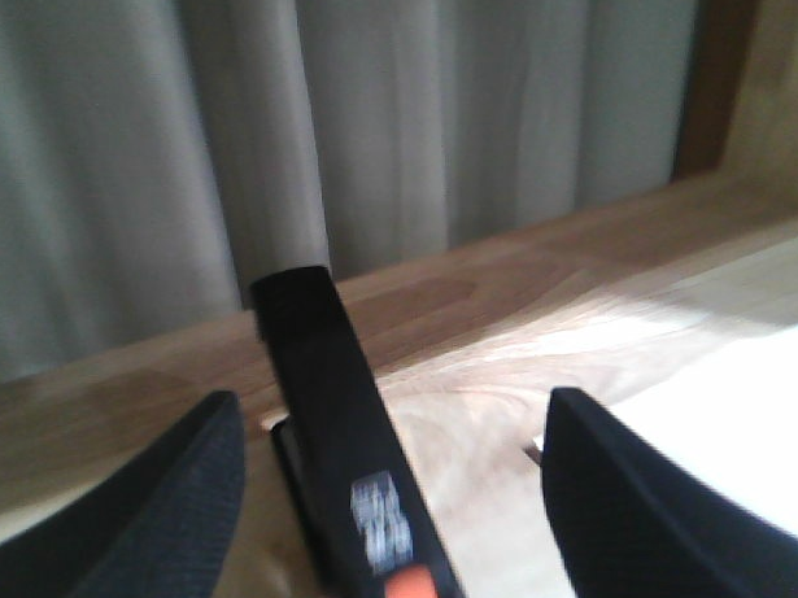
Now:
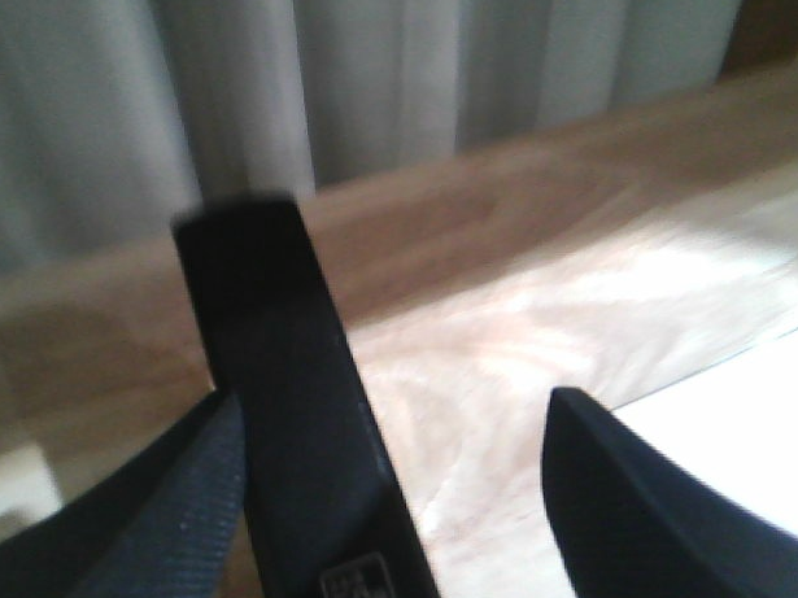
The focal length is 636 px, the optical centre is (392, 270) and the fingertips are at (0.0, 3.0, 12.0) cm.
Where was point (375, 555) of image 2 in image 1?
[385, 472]
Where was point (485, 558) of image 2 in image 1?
[470, 531]
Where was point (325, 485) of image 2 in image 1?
[354, 441]
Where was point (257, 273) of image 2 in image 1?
[304, 314]
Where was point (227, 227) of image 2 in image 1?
[283, 287]
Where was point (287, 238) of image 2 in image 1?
[322, 293]
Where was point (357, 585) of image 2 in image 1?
[374, 490]
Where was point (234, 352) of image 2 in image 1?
[291, 363]
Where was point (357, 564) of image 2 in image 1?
[374, 477]
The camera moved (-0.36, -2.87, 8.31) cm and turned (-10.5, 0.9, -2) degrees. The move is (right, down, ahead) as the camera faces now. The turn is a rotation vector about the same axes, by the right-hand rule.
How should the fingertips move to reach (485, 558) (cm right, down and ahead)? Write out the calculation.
Same point in image 1: (470, 531)
Lens distortion: small
With the camera's turn undone = (470, 531) rotated by (10.5, -0.9, 2) degrees = (449, 405)
Shift in y = 405 - 558 = -153 px
Pixels from centre = 405 - 270 = 135 px
Depth = (focal length · move down - pixels from centre · move ahead) / shift = (636 · (-2.87) - 135 · 8.31) / (-153) = (-1825.32 - 1121.85) / (-153) = -2947.17 / (-153) = 19.3 cm
Right of the camera = (x - centre x) · depth / focal length = (485 - 392) · 19.3 / 636 = 2.8 cm
Down from the camera = (y - centre y) · depth / focal length = (558 - 270) · 19.3 / 636 = 8.7 cm
From the fingertips = (right, down, depth) - fingertips = (2.8, 8.7, 19.3) - (0.0, 3.0, 12.0) = (2.8, 5.7, 7.3) cm
Between the fingers? no
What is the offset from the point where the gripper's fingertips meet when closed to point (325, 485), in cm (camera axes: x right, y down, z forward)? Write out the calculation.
Same point in image 1: (354, 441)
Lens distortion: small
With the camera's turn undone = (354, 441) rotated by (10.5, -0.9, 2) degrees = (342, 319)
Shift in y = 319 - 485 = -166 px
Pixels from centre = 319 - 270 = 49 px
Depth = (focal length · move down - pixels from centre · move ahead) / shift = (636 · (-2.87) - 49 · 8.31) / (-166) = (-1825.32 - 407.19) / (-166) = -2232.51 / (-166) = 13.4 cm
Right of the camera = (x - centre x) · depth / focal length = (325 - 392) · 13.4 / 636 = -1.4 cm
Down from the camera = (y - centre y) · depth / focal length = (485 - 270) · 13.4 / 636 = 4.5 cm
From the fingertips = (right, down, depth) - fingertips = (-1.4, 4.5, 13.4) - (0.0, 3.0, 12.0) = (-1.4, 1.5, 1.4) cm
Between the fingers? no
